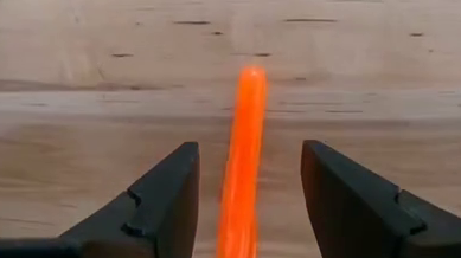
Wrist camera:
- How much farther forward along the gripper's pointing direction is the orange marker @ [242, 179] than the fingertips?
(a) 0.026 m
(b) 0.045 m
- (a) 0.026 m
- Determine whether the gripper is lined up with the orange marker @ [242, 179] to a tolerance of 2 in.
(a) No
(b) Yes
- (b) Yes
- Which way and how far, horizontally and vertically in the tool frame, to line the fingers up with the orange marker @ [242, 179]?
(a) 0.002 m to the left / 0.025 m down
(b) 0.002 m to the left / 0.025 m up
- (a) 0.002 m to the left / 0.025 m down
